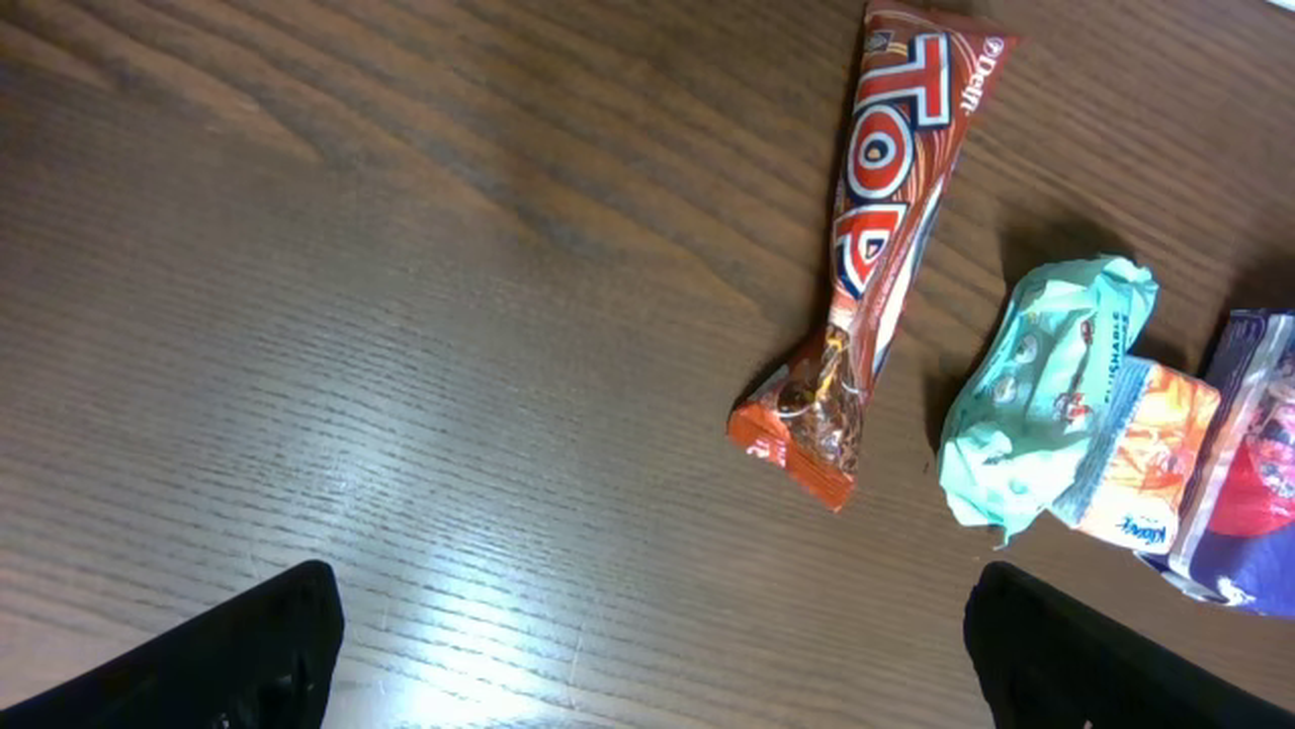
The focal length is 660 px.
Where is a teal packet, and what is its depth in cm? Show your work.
Location: (1032, 401)
Edges: (969, 525), (1113, 257)
Span in pixels = sqrt((1113 - 969)^2 + (525 - 257)^2) = 304 px
Physical span ≈ 11.2 cm
Distance from the camera = focal length * physical span / span in pixels = 660 * 11.2 / 304 = 24.3 cm
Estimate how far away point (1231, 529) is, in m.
0.261
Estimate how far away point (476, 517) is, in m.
0.249
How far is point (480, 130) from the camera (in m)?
0.222
